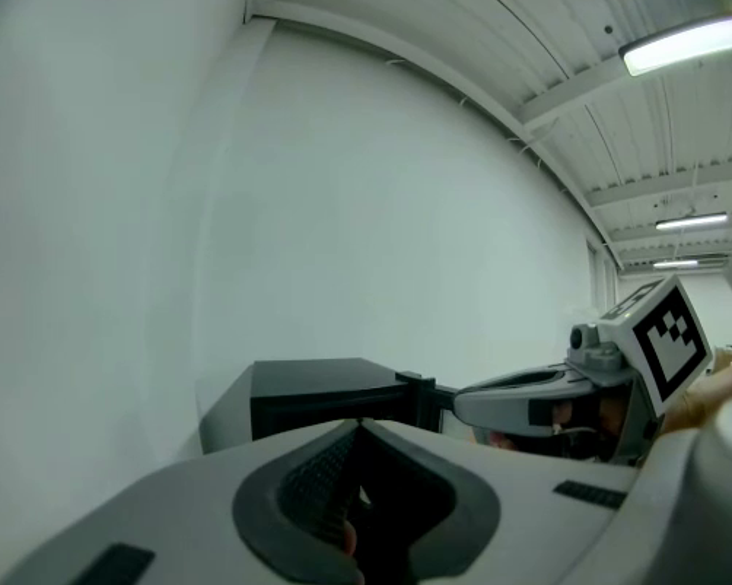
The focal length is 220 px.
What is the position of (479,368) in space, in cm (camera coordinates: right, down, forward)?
(61.8, 40.2, 108.6)

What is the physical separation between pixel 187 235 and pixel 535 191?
2.400 meters

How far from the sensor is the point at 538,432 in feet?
0.351

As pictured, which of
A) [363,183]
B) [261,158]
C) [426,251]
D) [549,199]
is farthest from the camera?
[549,199]

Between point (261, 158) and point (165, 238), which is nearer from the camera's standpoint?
point (165, 238)

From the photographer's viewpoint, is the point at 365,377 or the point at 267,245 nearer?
the point at 365,377

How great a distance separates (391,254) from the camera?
894 mm

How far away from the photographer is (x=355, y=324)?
800mm

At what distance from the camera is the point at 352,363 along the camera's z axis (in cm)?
67.5

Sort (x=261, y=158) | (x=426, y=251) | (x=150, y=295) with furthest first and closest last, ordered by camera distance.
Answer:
(x=426, y=251) > (x=261, y=158) > (x=150, y=295)

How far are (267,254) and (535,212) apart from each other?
2020mm

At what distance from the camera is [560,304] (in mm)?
1671

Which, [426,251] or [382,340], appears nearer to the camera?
[382,340]

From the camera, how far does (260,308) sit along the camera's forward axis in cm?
66.1

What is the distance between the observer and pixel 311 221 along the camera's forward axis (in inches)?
29.96

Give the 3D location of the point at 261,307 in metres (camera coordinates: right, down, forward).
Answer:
(-0.335, 0.044, 0.663)

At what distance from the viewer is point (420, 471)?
0.059 meters

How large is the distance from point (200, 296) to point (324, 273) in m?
0.410

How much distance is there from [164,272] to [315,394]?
55.8cm

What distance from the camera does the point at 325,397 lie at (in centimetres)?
38.3

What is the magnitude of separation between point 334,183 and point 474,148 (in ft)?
3.559

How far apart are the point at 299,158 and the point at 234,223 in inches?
14.08

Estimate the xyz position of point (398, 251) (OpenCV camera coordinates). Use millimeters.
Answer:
(136, -171, 911)
